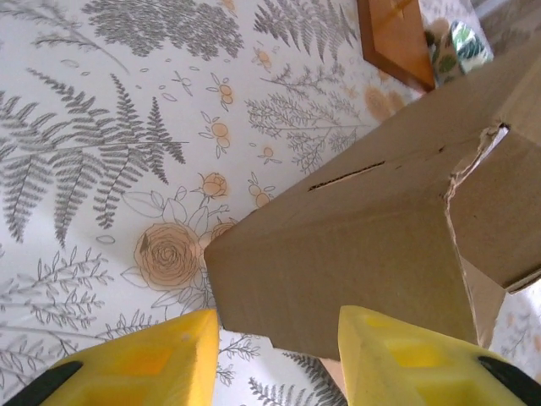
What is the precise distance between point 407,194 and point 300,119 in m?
0.214

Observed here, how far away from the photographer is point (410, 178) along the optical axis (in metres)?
0.107

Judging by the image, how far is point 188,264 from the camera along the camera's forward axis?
0.202 m

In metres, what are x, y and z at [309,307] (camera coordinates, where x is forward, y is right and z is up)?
(0.134, 0.015, -0.042)

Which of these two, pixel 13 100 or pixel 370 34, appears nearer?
pixel 13 100

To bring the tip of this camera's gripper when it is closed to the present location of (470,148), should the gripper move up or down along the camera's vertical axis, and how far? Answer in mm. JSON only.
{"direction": "up", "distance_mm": 52}

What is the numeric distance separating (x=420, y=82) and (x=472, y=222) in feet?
1.159

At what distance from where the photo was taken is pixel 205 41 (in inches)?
10.27

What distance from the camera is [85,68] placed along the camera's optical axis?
0.659 ft

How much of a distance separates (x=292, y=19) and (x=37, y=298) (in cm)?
32.0

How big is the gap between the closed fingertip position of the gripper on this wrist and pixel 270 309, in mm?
64

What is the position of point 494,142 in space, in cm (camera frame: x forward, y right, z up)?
(11.3, 7.6, 2.1)

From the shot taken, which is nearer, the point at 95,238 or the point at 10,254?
the point at 10,254

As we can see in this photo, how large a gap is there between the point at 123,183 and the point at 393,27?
39.0 cm

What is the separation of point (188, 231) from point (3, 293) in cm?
9.5

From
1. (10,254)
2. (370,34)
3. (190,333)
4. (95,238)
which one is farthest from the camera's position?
(370,34)

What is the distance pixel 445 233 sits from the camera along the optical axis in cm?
8.8

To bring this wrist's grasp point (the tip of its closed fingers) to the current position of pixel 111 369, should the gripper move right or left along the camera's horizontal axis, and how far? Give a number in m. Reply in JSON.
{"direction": "left", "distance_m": 0.034}

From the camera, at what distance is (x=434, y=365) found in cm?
6.9

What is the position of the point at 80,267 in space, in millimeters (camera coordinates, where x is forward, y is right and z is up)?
(170, -100, -33)

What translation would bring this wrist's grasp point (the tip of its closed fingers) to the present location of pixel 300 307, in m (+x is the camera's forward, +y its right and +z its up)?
(0.044, 0.010, -0.009)

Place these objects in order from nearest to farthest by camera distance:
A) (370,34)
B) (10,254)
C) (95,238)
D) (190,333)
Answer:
(190,333) → (10,254) → (95,238) → (370,34)

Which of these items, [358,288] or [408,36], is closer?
[358,288]

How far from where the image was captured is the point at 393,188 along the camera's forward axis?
0.350 ft

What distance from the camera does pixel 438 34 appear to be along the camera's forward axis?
0.473 metres

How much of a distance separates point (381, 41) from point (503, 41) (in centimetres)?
52.2

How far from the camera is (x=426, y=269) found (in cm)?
9.3
